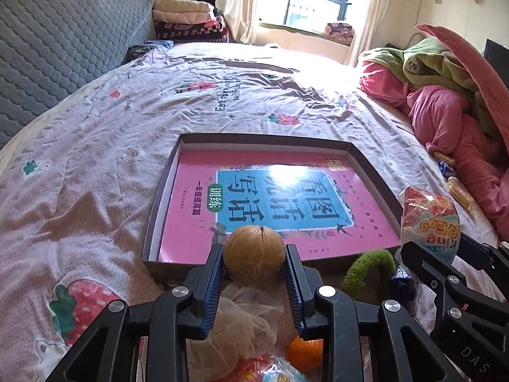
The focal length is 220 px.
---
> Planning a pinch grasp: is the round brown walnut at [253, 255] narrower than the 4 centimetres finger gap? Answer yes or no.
yes
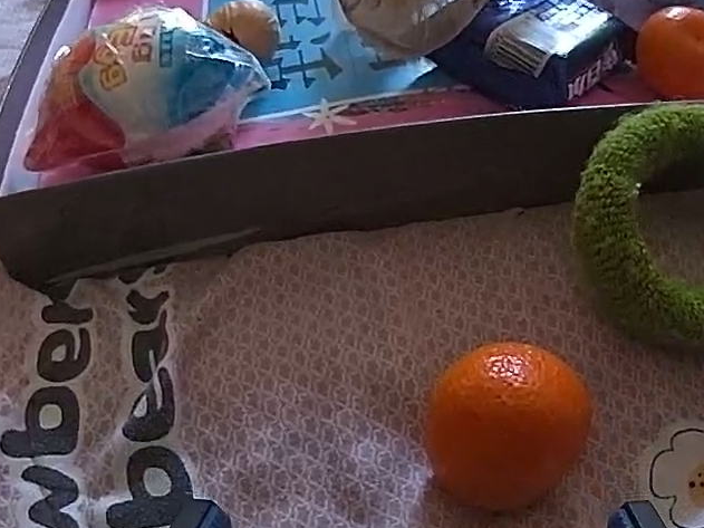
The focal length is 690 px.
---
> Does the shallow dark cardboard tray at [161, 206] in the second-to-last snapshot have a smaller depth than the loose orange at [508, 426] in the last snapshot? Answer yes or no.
no
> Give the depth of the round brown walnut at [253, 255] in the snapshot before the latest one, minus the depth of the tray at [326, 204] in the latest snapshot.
-9.8 centimetres
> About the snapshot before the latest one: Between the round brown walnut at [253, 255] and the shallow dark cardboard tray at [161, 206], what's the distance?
17.0 centimetres
